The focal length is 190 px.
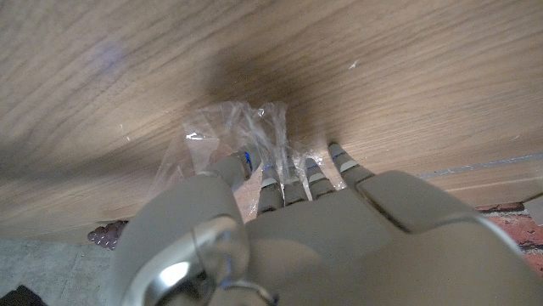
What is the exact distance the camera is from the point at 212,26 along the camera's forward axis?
96 millimetres

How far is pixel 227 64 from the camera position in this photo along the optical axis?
11.4 cm

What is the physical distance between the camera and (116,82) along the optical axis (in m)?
0.123

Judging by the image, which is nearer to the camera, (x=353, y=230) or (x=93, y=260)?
(x=353, y=230)

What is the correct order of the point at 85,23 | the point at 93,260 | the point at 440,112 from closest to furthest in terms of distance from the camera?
the point at 85,23 → the point at 440,112 → the point at 93,260

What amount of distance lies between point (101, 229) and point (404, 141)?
57.8 centimetres

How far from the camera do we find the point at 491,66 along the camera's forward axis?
121 mm

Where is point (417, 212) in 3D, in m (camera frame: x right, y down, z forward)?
(0.048, 0.016, 0.060)

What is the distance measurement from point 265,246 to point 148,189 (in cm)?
27.4

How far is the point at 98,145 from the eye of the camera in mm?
181

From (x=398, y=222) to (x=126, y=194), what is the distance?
0.349 m

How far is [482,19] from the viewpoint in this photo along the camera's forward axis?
0.097 meters

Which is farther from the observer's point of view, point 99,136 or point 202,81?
point 99,136

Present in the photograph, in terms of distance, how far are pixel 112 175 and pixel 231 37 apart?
23.5 cm

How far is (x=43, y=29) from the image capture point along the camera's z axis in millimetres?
95

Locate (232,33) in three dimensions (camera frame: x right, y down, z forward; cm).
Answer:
(-1.8, -6.0, 9.9)

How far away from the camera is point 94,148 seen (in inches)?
7.29

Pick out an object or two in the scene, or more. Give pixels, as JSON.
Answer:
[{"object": "crumpled wrap", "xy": [242, 136]}]
